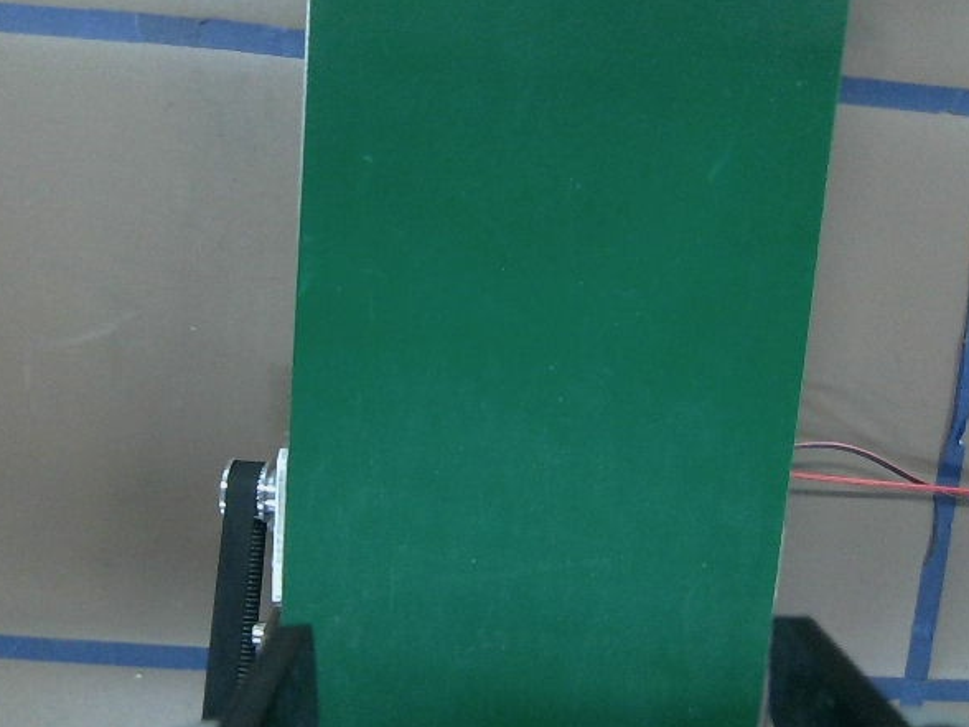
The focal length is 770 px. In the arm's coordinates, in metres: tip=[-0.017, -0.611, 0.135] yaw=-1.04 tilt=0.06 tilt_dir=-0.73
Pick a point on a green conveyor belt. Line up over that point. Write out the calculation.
Green conveyor belt: pixel (564, 180)
Where the gripper would land: (508, 534)
Error right in the image ≈ 0.017 m
Error up in the image ≈ 0.102 m
Image right, in the arm's axes = (cos(yaw), sin(yaw)) = (cos(-1.04), sin(-1.04)) = (0.506, -0.862)
Image up, in the arm's axes = (-sin(yaw), cos(yaw)) = (0.862, 0.506)
Move = error right · image right + error up · image up = 0.017 · (0.506, -0.862) + 0.102 · (0.862, 0.506) = (0.097, 0.037) m
Target = tip + move = (-0.017, -0.611) + (0.097, 0.037) = (0.080, -0.574) m
Distance to move = √(0.097² + 0.037²) = 0.104 m
Lined up already (within 0.02 m)? 0.104 ≥ 0.02, so no
